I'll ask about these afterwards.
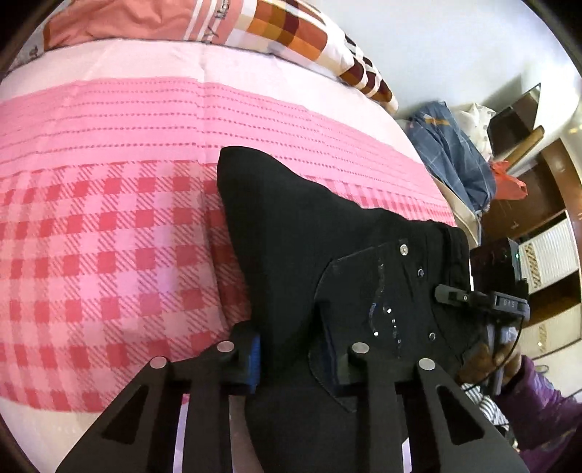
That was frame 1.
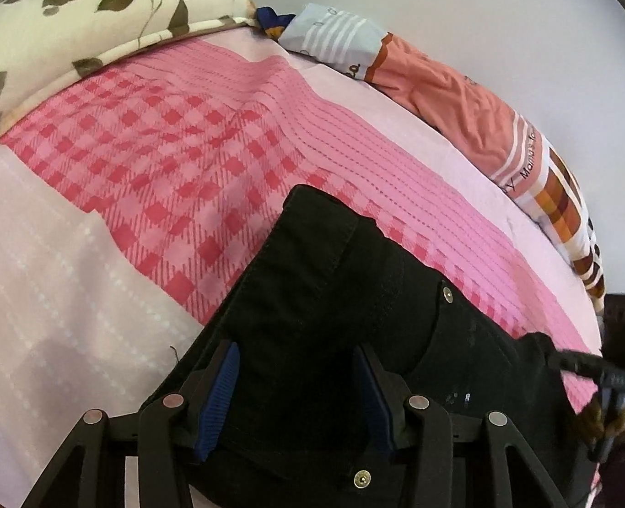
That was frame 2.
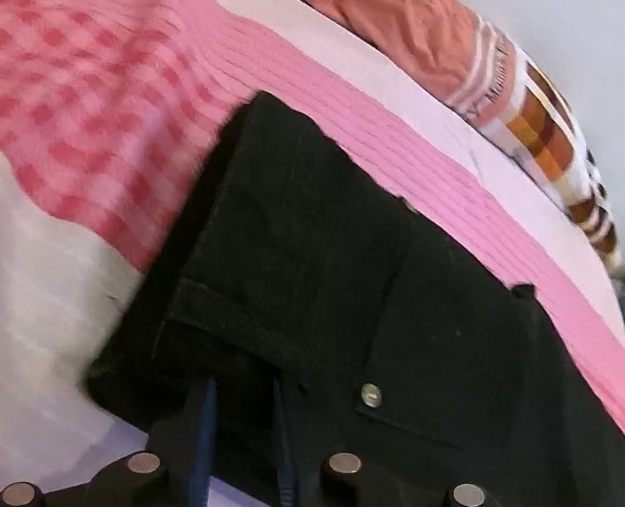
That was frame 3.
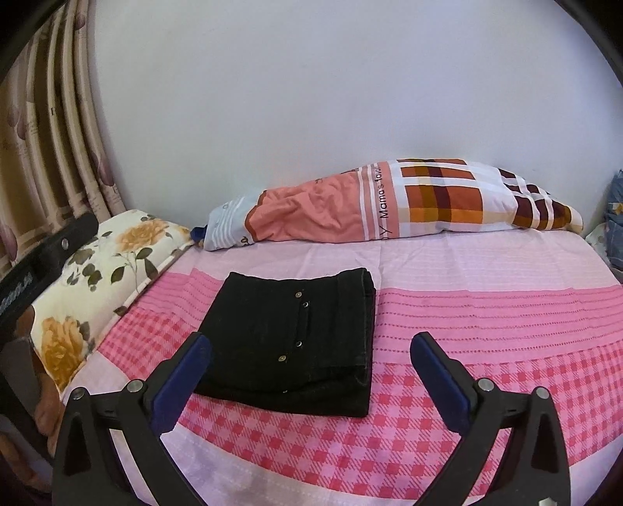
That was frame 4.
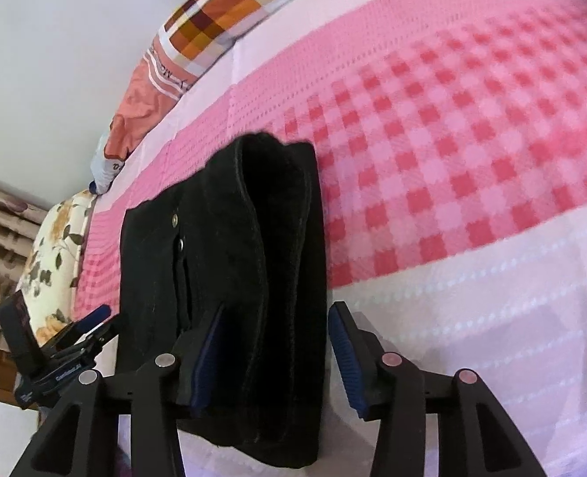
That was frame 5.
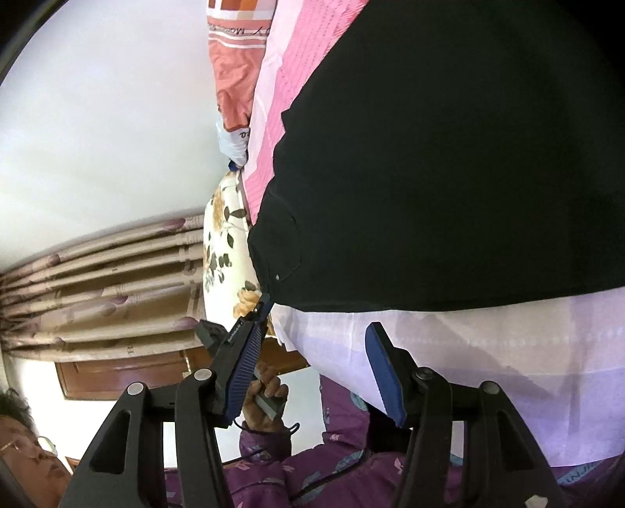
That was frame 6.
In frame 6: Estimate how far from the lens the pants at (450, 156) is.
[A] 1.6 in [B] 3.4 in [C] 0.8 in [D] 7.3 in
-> [B]
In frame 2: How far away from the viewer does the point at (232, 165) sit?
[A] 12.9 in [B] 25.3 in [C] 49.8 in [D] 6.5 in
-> [D]
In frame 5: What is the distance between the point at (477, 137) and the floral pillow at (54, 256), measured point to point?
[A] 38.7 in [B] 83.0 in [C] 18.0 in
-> [A]
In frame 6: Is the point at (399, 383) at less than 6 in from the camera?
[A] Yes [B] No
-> [A]
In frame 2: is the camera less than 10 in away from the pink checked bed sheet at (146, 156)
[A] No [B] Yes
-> [B]
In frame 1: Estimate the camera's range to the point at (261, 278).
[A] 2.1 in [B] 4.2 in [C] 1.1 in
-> [B]
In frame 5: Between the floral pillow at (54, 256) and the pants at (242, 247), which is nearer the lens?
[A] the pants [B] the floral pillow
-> [A]
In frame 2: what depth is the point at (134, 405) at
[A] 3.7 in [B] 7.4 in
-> [A]
